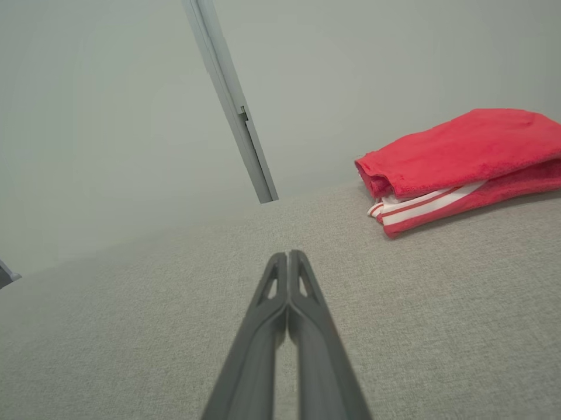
Is point x=115, y=403 less than 330 millimeters away from where the picture was taken? Yes.
Is point x=496, y=196 less than 500 millimeters away from where the picture was taken? Yes.
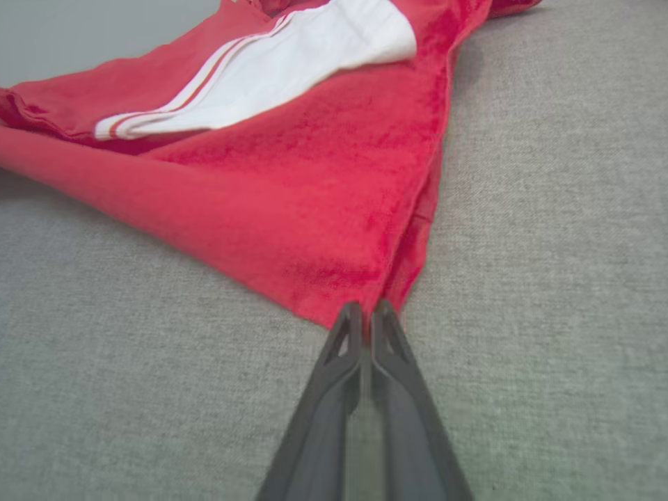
Is point x=277, y=63 less than 360 millimeters away from where the picture was taken? Yes.
Is point x=387, y=310 less than 55 millimeters away from where the picture was taken? No.
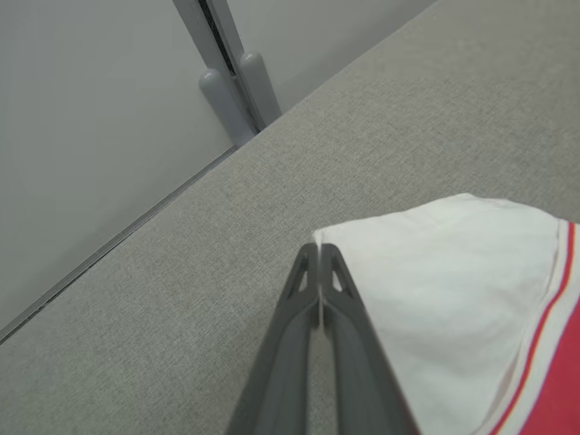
Is point x=70, y=202 less than 300 millimeters away from where the picture was taken? No.
Is point x=490, y=326 less than 200 millimeters away from where the picture was taken? Yes.
